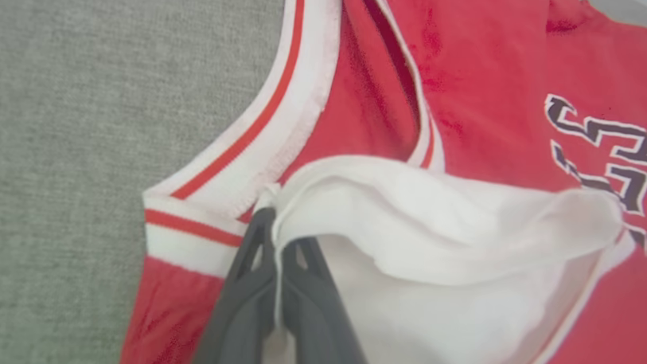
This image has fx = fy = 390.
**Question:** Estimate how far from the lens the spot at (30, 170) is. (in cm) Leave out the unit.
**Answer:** 9.9

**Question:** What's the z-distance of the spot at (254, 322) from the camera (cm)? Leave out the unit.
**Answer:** 6.9

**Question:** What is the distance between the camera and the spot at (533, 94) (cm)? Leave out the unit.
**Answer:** 18.9

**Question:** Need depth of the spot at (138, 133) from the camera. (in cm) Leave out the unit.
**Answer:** 11.5

